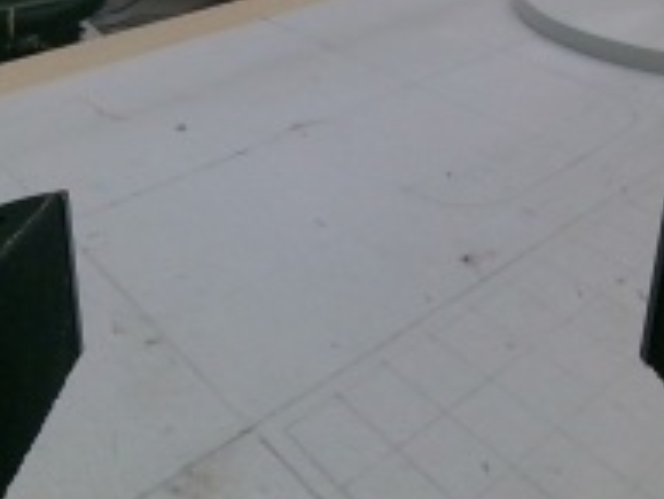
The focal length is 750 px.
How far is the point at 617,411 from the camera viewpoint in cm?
22.1

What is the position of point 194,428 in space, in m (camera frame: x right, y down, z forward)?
(-0.039, 0.050, 0.212)

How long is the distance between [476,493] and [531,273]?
96mm

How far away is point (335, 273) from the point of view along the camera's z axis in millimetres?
268

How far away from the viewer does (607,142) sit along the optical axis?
1.135ft

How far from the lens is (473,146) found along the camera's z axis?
34.2 centimetres

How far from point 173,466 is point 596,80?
30.7cm

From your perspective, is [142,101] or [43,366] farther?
[142,101]

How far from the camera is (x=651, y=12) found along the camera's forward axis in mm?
456

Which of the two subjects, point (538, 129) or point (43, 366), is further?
point (538, 129)

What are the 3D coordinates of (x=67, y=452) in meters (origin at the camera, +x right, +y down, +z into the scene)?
(-0.073, 0.056, 0.205)

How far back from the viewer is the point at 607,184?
319 mm

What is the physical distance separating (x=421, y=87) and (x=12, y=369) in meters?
0.33

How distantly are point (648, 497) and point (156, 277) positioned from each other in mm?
166

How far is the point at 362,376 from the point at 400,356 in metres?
0.01

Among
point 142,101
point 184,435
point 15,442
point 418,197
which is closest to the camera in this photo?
point 15,442

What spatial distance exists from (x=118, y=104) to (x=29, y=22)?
0.84 m

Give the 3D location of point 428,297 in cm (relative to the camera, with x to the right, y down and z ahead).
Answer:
(3.2, 1.6, 25.9)

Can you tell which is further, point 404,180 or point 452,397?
point 404,180

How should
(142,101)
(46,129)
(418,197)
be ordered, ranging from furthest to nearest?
1. (142,101)
2. (46,129)
3. (418,197)

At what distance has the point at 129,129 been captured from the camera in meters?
0.35

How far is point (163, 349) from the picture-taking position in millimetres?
236

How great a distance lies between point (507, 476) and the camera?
7.99 inches
